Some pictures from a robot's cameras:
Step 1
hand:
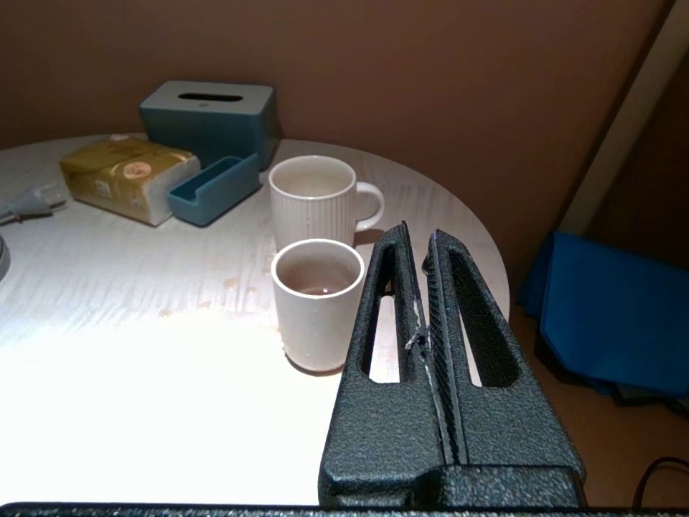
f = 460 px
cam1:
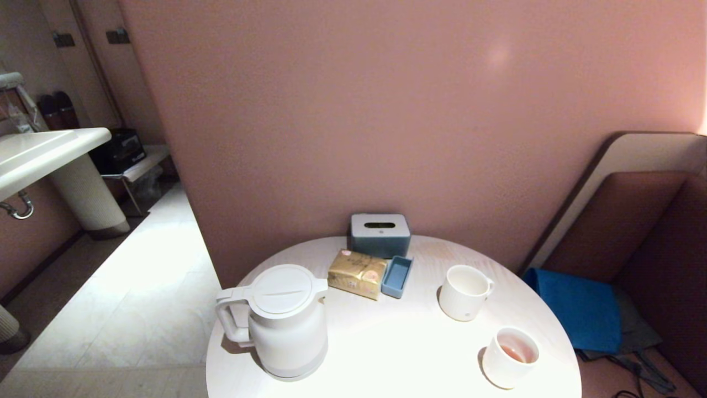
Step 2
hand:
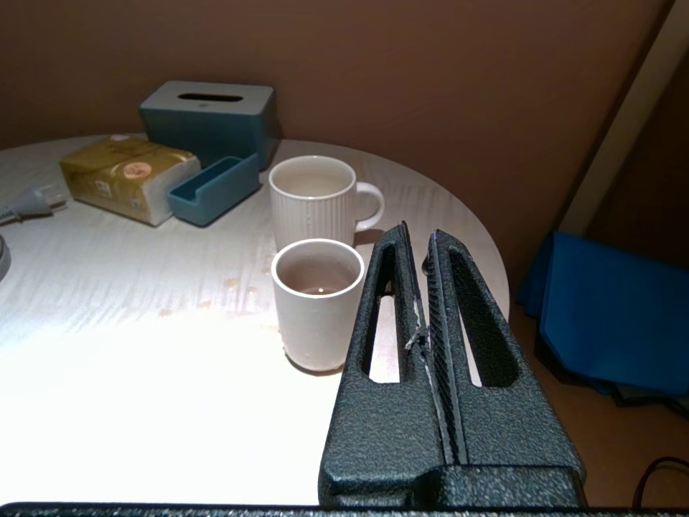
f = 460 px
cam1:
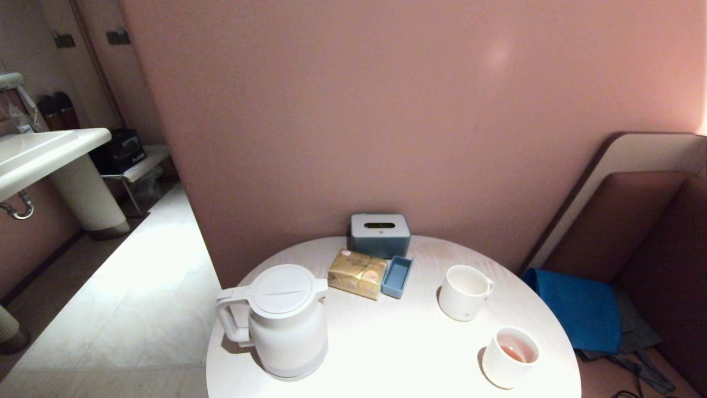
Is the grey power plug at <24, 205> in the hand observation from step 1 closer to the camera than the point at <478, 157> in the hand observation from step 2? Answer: yes
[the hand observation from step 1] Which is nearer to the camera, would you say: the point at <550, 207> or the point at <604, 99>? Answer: the point at <604, 99>
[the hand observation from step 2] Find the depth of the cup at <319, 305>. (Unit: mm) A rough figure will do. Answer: 341 mm
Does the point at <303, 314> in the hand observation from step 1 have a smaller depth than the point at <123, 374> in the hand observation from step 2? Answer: yes
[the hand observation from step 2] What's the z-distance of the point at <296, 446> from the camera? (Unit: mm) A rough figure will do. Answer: 367 mm
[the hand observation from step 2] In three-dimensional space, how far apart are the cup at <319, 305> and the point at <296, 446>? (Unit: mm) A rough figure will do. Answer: 118 mm
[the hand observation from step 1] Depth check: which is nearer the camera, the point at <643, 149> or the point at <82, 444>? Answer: the point at <82, 444>
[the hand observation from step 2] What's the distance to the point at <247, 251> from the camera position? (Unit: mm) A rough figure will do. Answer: 558 mm
